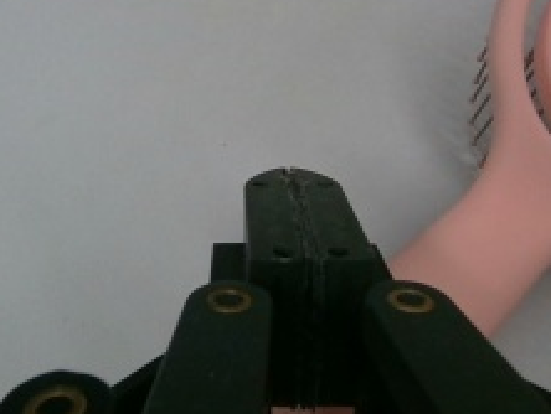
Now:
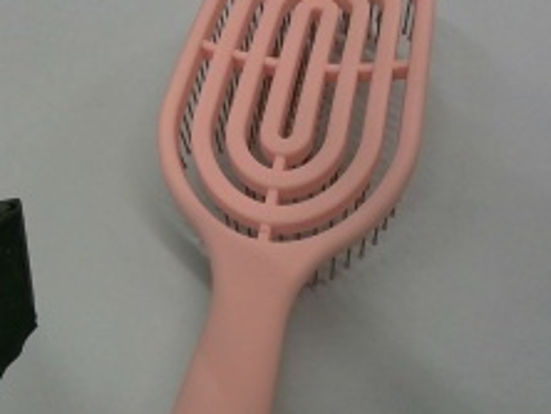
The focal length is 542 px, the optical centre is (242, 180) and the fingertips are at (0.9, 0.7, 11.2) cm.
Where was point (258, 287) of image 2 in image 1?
[535, 209]
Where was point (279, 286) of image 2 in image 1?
out of view
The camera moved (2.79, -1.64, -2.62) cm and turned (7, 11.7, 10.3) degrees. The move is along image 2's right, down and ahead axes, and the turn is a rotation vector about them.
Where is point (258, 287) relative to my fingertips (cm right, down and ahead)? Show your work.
In image 1: (535, 209)
Lens distortion: small
Without the rotation = (535, 209) rotated by (-7, -11.7, -10.3) degrees = (413, 231)
Disparity in x = 413 - 258 = 155 px
Pixels from centre = 413 - 242 = 171 px
Depth = (focal length · move right - pixels from centre · move ahead) / disparity = (542 · 2.79 - 171 · (-2.62)) / 155 = (1512.18 - (-448.02)) / 155 = 1960.2 / 155 = 12.6 cm
Right of the camera = (x - centre x) · depth / focal length = (258 - 242) · 12.6 / 542 = 0.4 cm
Down from the camera = (y - centre y) · depth / focal length = (287 - 180) · 12.6 / 542 = 2.5 cm
Offset = (right, down, depth) - fingertips = (0.4, 2.5, 12.6) - (0.9, 0.7, 11.2) = (-0.5, 1.8, 1.4) cm
Would closing now pinch that exact spot? no
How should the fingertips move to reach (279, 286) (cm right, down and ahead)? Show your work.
In image 1: out of view, so can't triangulate
Depth by eye ≈ 13.4 cm
Right of the camera = (x - centre x) · depth / focal length = (279 - 242) · 13.4 / 542 = 0.9 cm
Down from the camera = (y - centre y) · depth / focal length = (286 - 180) · 13.4 / 542 = 2.6 cm
Offset = (right, down, depth) - fingertips = (0.9, 2.6, 13.4) - (0.9, 0.7, 11.2) = (0.0, 1.9, 2.2) cm
Would closing now pinch that exact spot? no
